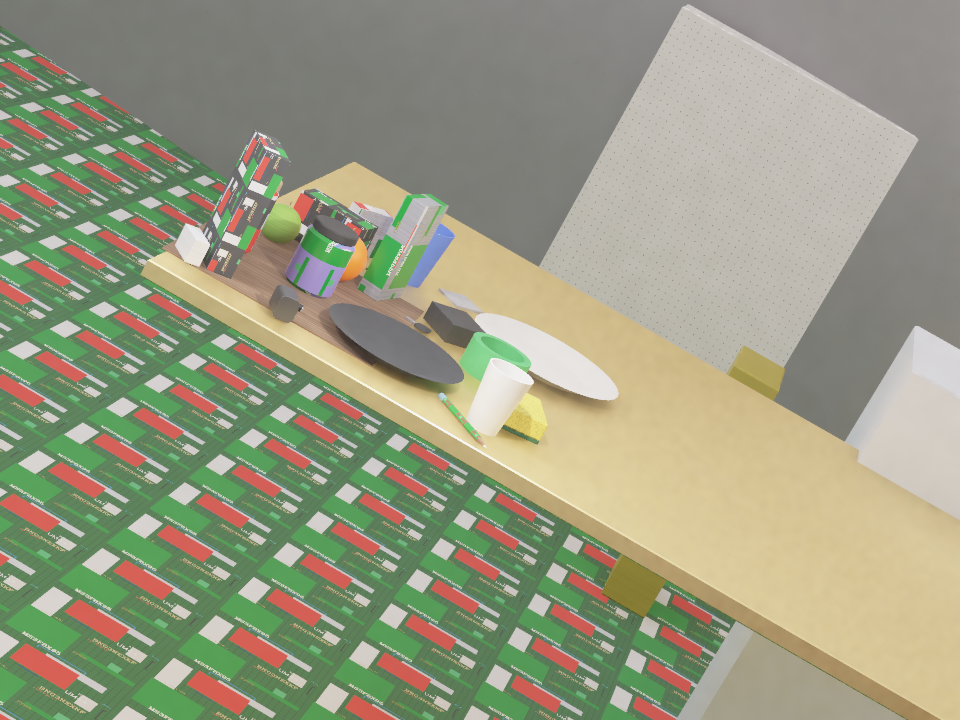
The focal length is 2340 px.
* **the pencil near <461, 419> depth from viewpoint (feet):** 11
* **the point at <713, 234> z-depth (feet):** 22
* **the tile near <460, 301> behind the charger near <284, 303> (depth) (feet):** 2
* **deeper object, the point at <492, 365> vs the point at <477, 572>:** point at <477, 572>
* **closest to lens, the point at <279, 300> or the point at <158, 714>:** point at <279, 300>
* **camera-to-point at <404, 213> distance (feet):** 12
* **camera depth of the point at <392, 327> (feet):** 11
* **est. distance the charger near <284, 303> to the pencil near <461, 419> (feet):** 1
